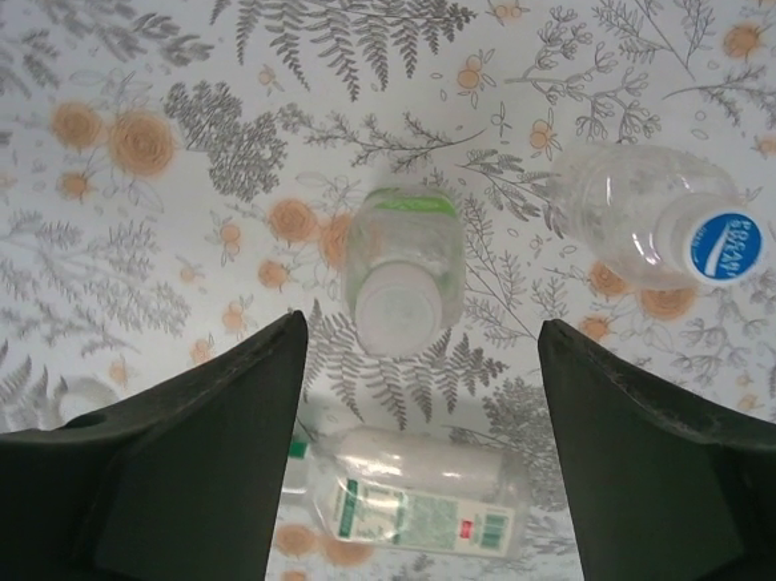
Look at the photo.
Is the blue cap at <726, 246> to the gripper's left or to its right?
Right

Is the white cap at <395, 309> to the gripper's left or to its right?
Left

